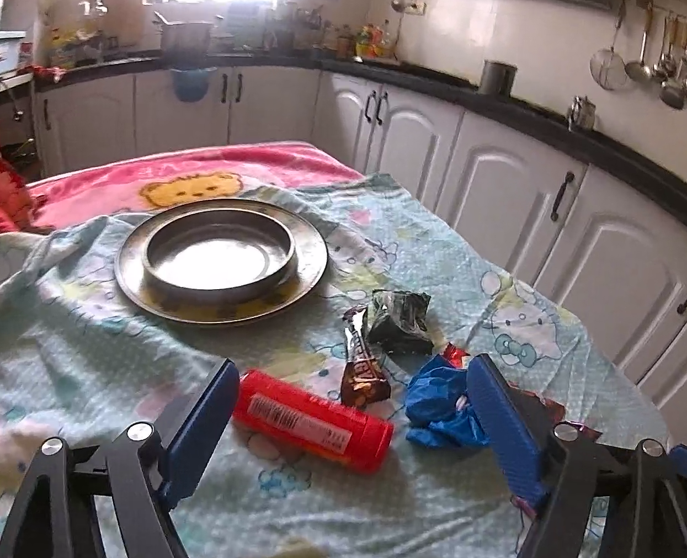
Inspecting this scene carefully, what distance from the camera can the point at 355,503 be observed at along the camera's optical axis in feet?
0.501

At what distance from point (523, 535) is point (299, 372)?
0.600ft

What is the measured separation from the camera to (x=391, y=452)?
0.182 metres

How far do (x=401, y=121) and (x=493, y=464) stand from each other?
109.5 cm

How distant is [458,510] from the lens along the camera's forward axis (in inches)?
6.07

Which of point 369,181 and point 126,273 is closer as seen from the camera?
point 126,273

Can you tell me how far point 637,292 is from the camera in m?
0.542

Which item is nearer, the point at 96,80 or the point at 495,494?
the point at 495,494

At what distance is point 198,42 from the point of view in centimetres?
104.8

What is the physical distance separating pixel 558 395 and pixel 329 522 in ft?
0.694

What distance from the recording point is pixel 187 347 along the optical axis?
207 mm

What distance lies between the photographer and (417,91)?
3.127 ft

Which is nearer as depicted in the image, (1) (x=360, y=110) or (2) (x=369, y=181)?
(2) (x=369, y=181)

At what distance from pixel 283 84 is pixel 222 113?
0.985ft

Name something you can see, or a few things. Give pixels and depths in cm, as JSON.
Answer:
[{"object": "pale blue cloth-covered table", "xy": [294, 545], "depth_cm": 12.8}, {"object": "brown candy bar wrapper", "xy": [363, 368], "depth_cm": 21.2}, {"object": "dark foil wrapper", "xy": [399, 320], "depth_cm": 24.9}, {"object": "crumpled blue bag", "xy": [441, 407], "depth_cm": 18.8}, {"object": "red tube", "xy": [314, 419], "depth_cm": 16.8}, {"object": "bowl", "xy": [221, 266], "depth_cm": 28.9}]

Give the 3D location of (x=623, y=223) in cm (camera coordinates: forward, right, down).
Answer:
(54.4, 60.7, -12.1)

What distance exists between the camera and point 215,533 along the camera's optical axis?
12.5 cm

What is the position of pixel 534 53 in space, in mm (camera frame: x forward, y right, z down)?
(1006, 783, -932)
